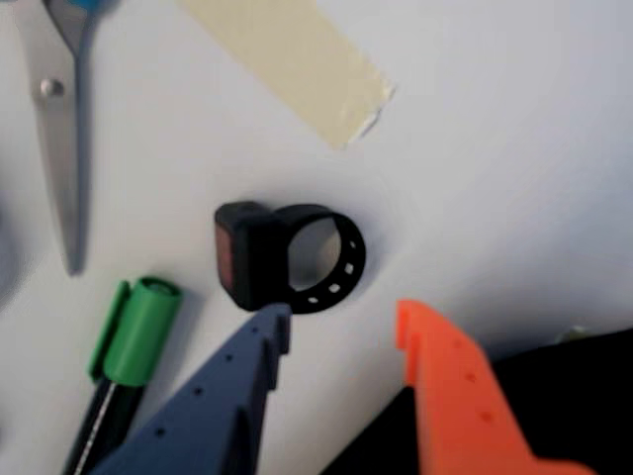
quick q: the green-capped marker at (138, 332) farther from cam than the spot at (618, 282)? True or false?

False

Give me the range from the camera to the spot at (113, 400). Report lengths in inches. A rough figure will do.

Maybe 9 in.

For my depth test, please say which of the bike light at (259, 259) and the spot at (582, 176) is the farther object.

It's the spot at (582, 176).

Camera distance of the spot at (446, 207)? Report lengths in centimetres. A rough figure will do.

It's roughly 24 cm from the lens.

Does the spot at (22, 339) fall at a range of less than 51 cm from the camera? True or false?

True

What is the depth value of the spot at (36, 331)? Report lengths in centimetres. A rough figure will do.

Roughly 22 cm.

